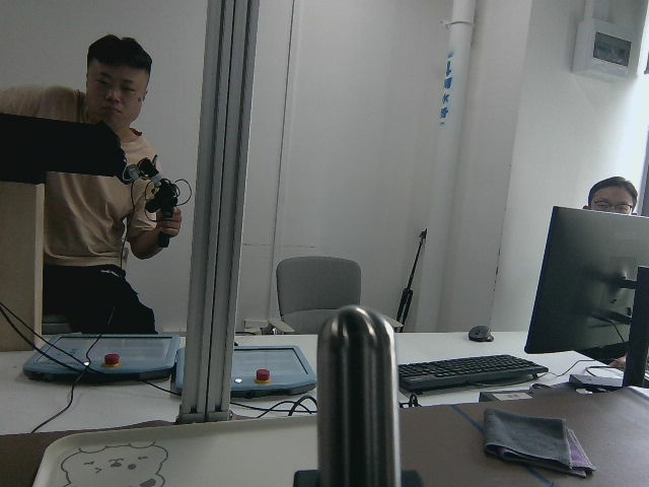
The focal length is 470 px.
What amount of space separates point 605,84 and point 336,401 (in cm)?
287.2

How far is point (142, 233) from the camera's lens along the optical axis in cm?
168.2

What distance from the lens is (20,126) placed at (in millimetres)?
1055

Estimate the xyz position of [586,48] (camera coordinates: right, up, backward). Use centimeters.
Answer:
(126.7, 96.0, -227.5)

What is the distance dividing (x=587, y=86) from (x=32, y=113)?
96.74 inches

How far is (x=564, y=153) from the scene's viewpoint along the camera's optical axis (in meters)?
2.394

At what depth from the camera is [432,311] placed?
269.4cm

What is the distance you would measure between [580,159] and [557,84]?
0.411m

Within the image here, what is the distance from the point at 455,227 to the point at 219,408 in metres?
2.181

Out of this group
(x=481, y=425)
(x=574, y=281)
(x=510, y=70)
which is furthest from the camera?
(x=510, y=70)

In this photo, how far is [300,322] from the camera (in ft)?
6.980

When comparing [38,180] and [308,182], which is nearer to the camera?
[38,180]

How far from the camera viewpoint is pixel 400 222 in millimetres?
2936

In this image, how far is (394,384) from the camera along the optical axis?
116 mm

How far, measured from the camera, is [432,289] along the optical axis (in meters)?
2.677

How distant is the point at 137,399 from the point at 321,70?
216.7 cm

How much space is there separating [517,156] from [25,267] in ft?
6.817

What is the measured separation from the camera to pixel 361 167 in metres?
2.801

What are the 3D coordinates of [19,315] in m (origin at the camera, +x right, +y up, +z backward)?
(-0.729, -0.164, -1.123)

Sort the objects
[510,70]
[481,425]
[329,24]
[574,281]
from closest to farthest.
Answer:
[481,425] → [574,281] → [510,70] → [329,24]

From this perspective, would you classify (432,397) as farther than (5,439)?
Yes

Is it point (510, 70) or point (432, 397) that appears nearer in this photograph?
point (432, 397)

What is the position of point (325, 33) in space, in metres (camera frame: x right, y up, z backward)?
(0.000, 1.178, -2.618)
